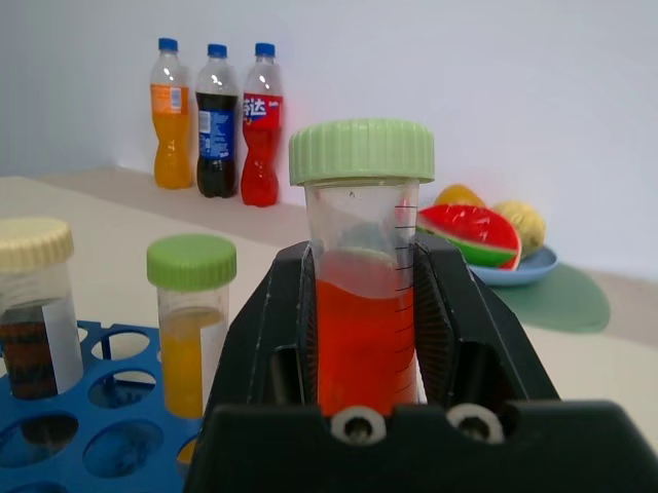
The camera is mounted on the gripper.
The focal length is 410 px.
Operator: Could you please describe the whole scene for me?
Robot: A dark gripper is in the foreground of a pale tabletop, with a clear tube of red liquid between its jaws. To the left is a blue rack with capped tubes, and three bottles of soft drink stand behind it. On the right, a plate of fruit, including a watermelon slice, sits on a green mat near a plain light wall.
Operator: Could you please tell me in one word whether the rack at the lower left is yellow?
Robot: Blue
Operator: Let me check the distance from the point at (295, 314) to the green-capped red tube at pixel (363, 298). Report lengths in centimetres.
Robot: 2.3 cm
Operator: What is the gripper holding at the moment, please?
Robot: It is holding a clear tube of red liquid with a light green cap.
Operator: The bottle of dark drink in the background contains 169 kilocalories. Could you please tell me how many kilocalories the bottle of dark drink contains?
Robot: 169 kilocalories
